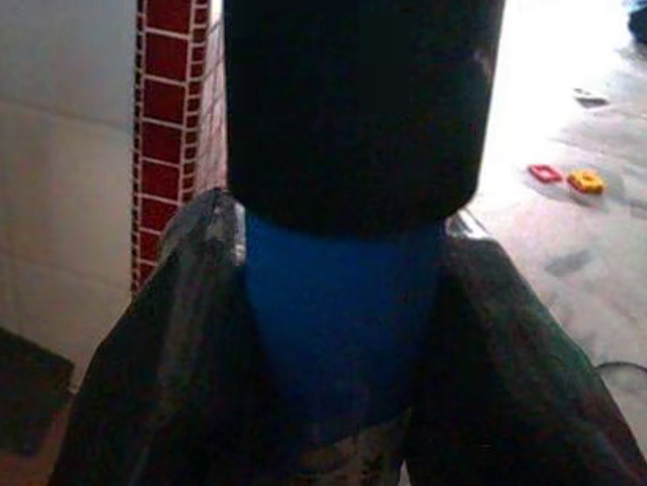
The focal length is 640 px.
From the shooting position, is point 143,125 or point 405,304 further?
point 143,125

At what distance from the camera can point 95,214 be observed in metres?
0.696

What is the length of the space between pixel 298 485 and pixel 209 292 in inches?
1.17

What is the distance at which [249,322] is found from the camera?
0.225ft

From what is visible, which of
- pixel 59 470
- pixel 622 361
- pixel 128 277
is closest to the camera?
pixel 59 470

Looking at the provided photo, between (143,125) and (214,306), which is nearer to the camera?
(214,306)

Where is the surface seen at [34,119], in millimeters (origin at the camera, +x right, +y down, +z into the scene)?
(-301, -128, 636)

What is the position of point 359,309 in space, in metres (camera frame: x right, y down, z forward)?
(0.003, 0.006, 0.065)

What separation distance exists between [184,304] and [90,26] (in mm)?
568

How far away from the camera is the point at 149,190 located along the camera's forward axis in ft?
2.139

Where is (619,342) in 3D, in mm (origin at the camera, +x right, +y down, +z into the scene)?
(513, 170, 1203)

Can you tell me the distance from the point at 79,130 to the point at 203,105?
138 millimetres

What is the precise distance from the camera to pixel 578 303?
1.267 meters

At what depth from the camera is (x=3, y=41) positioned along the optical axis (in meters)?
0.589

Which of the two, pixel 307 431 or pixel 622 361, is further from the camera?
pixel 622 361

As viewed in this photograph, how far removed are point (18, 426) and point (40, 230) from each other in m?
0.290

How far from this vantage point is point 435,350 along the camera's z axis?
0.073 metres

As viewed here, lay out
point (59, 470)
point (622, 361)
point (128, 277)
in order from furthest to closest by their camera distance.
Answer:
point (622, 361)
point (128, 277)
point (59, 470)

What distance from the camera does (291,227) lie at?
5.9cm

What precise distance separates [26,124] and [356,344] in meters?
0.669

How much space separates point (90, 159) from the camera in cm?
64.7

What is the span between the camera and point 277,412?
7.3cm
